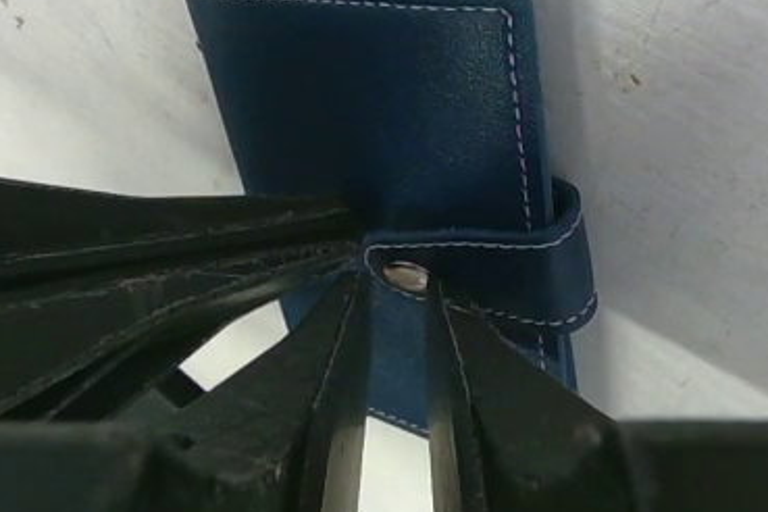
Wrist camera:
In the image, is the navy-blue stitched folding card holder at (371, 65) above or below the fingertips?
above
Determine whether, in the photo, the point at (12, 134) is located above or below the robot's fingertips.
above
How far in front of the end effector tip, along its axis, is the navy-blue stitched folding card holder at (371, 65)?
20 millimeters
